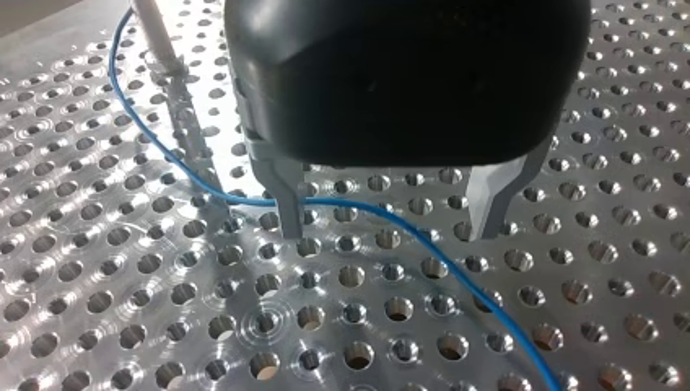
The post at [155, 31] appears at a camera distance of 237 mm.
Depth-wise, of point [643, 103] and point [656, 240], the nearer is point [656, 240].
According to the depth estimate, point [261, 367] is 153 mm from the camera.
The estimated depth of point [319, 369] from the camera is 147 mm.
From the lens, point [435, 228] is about 178 mm away.
